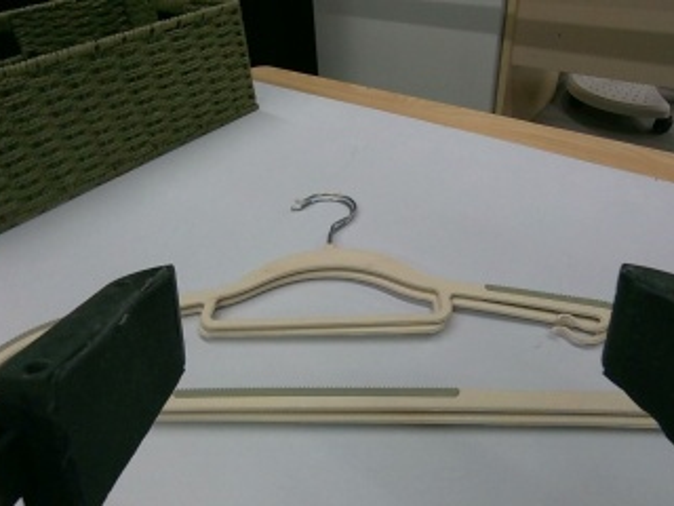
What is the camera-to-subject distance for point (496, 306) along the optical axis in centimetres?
27.5

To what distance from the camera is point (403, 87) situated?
165.9cm

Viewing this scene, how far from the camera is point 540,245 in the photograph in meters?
0.320

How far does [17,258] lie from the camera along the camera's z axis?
37.0 centimetres

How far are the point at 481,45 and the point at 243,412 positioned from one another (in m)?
1.478

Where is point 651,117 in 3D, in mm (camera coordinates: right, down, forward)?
(1123, -485, 1584)

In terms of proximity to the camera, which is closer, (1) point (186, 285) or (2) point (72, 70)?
(1) point (186, 285)

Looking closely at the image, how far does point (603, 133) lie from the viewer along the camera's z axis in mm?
1643

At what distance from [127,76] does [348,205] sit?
0.803ft

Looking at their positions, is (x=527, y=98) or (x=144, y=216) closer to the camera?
(x=144, y=216)

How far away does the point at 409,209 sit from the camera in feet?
1.212

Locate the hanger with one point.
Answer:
(327, 275)

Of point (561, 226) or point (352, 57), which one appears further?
point (352, 57)

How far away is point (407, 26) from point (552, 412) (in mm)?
1555

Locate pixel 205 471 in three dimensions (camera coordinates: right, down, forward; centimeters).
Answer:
(-6.3, 10.4, 22.0)

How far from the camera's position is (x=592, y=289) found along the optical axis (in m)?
0.283

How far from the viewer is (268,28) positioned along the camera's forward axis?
1453 millimetres

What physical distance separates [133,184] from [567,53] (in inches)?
52.50
